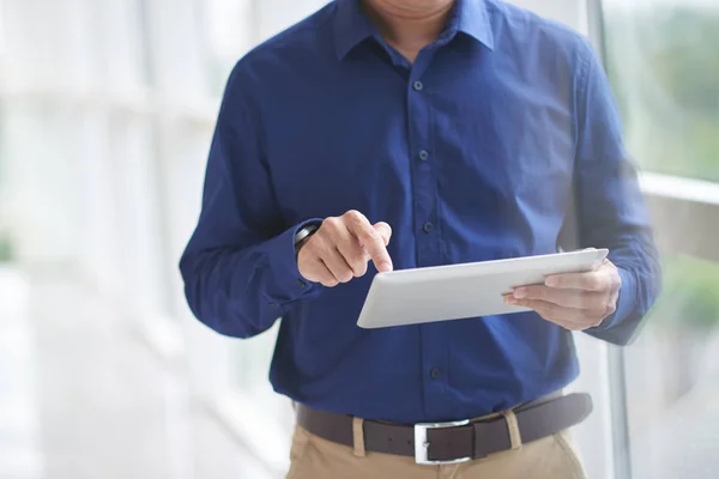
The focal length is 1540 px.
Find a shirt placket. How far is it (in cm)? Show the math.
Pixel: (426, 226)
Edges: (418, 58), (436, 413)
Size in pixels = √((436 - 418)² + (413 - 58)²) = 355 px
Physical size ≈ 40.6 cm
Depth = focal length · physical size / size in pixels = 1540 · 40.6 / 355 = 176.1 cm
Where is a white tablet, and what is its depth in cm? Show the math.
Pixel: (463, 287)
Edges: (362, 309), (606, 254)
Size in pixels = √((606 - 362)² + (309 - 254)²) = 250 px
Physical size ≈ 25.4 cm
Depth = focal length · physical size / size in pixels = 1540 · 25.4 / 250 = 156.5 cm
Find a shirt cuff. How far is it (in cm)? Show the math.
Pixel: (288, 266)
Edges: (288, 301), (290, 228)
Size in pixels = √((290 - 288)² + (301 - 228)²) = 73 px
Physical size ≈ 8.3 cm
Depth = focal length · physical size / size in pixels = 1540 · 8.3 / 73 = 175.1 cm
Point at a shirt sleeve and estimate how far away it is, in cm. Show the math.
Pixel: (611, 202)
Edges: (585, 42), (635, 334)
Size in pixels = √((635 - 585)² + (334 - 42)²) = 296 px
Physical size ≈ 32.4 cm
Depth = focal length · physical size / size in pixels = 1540 · 32.4 / 296 = 168.6 cm
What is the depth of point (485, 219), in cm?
174.3
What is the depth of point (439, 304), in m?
1.611
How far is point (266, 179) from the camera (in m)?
1.853
